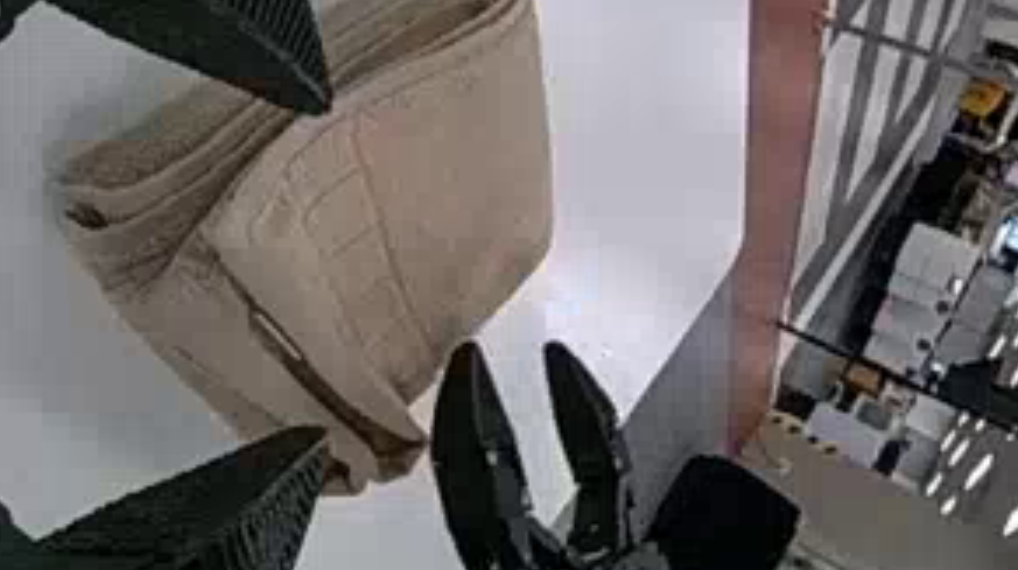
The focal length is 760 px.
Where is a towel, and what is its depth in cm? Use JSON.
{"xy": [302, 246], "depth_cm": 28.3}
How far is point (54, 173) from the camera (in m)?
0.23
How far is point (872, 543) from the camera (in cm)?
477.1
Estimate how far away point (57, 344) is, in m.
0.25
